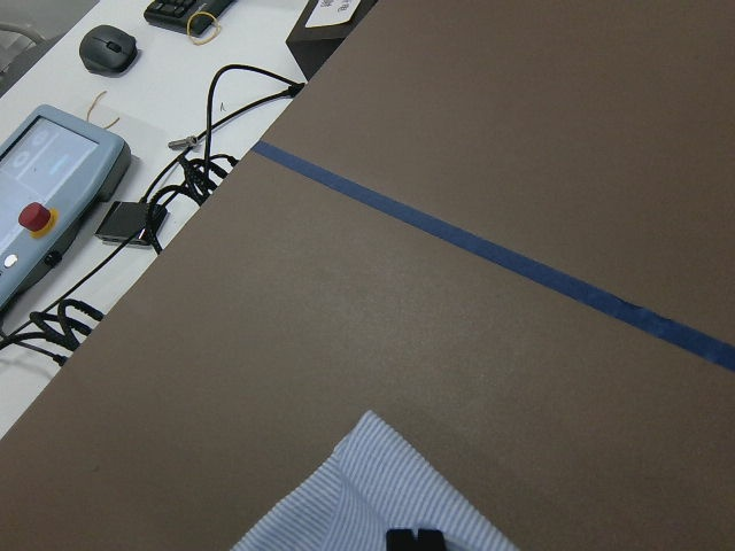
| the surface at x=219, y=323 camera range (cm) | 31 |
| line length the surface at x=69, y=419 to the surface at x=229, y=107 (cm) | 40 |
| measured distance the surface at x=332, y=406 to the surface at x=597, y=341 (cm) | 13 |
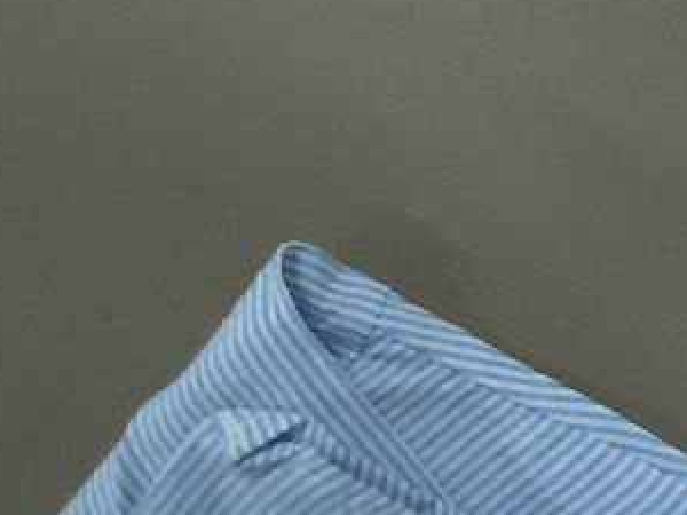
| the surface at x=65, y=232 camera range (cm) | 23 |
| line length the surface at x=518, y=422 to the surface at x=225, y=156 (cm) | 8 |
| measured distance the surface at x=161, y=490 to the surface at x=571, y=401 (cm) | 8 |
